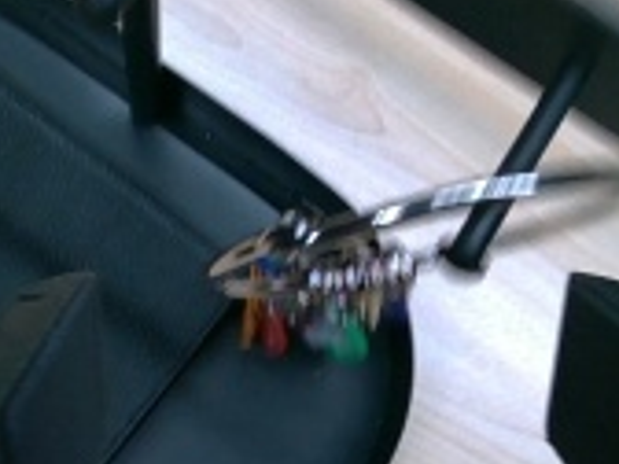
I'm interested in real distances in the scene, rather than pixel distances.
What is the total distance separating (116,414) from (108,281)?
5.0 centimetres

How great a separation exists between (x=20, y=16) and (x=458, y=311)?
206mm

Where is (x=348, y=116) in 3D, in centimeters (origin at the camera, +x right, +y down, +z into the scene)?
(1.5, -4.6, 33.1)

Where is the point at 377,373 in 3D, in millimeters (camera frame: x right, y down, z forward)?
(25, 54, 302)

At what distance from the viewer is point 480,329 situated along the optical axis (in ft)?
1.041

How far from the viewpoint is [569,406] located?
0.099 m

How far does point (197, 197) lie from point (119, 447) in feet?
0.324

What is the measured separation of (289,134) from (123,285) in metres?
0.089

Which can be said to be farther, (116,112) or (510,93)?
(510,93)

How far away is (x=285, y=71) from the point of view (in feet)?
1.086

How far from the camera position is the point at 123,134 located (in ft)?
1.022

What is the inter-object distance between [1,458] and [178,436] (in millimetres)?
228

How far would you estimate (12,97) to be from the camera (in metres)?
0.308

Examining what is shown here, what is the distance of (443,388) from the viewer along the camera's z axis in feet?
1.015

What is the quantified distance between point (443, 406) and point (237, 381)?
8.0 cm

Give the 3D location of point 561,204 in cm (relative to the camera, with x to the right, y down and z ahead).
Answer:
(10.2, -1.1, 33.5)

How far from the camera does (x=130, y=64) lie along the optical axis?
0.894ft

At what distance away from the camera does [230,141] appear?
0.313 metres

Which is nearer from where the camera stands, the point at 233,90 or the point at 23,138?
the point at 23,138

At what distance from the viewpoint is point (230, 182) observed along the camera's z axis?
0.314m
